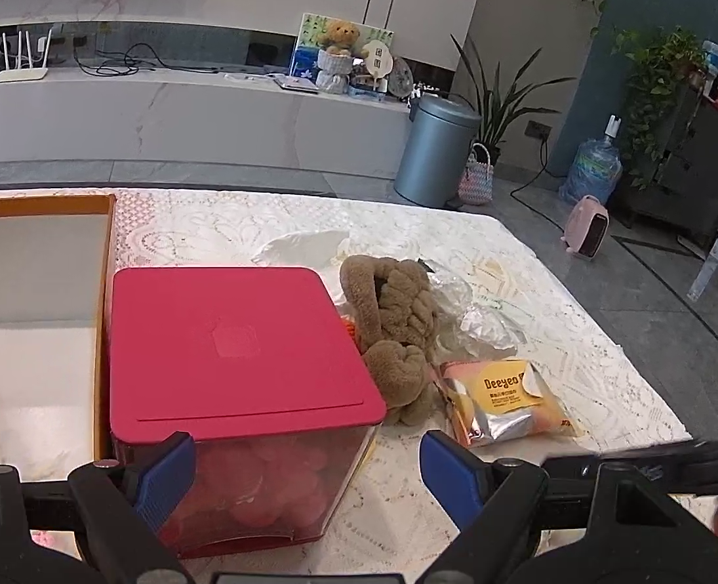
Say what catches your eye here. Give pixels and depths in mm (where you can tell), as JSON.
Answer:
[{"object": "brown plush toy", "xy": [393, 331], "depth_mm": 362}, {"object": "red-lidded clear box", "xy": [239, 344]}, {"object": "yellow snack packet", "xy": [501, 401], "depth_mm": 366}]

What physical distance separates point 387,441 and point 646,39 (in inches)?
115.15

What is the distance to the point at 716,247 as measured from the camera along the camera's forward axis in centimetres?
293.7

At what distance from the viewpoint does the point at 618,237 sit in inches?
95.74

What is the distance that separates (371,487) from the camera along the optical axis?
12.34 inches

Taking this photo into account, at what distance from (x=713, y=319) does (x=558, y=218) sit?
3.185 ft

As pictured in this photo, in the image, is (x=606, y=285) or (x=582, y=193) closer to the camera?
(x=606, y=285)

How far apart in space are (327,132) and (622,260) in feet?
4.944

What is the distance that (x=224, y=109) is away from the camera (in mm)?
1648

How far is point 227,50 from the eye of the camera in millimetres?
1748

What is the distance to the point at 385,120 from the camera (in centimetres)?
187.3

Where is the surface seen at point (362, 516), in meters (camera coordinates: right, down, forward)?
(0.004, 0.144, 0.293)

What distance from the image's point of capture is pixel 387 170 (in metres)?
2.009

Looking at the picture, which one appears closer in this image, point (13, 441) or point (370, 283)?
point (13, 441)

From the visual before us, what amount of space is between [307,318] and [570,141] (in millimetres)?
2787

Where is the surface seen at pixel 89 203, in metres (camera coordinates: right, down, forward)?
(-0.189, -0.066, 0.307)

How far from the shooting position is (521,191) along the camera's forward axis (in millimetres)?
2495

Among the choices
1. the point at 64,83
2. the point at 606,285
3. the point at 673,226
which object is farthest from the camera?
the point at 673,226
